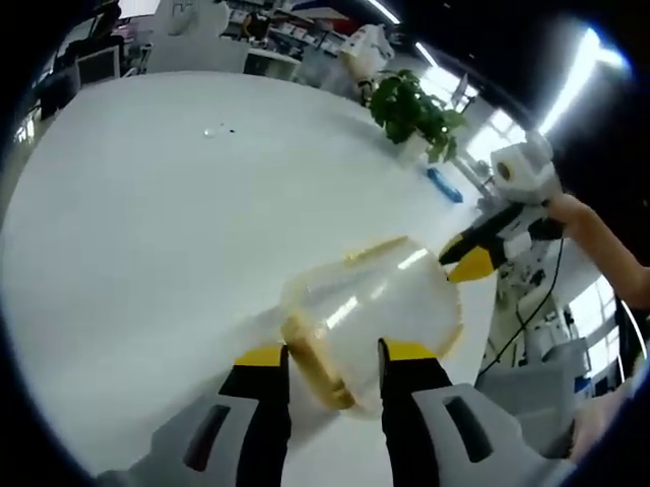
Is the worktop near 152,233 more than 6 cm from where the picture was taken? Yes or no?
yes
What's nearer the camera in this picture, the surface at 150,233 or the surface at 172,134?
The surface at 150,233 is in front.
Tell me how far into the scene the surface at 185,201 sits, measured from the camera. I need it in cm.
It's 20.1 cm away.
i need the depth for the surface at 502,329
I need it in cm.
It's 186.0 cm away.
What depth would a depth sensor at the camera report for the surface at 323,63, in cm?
About 165.0 cm.
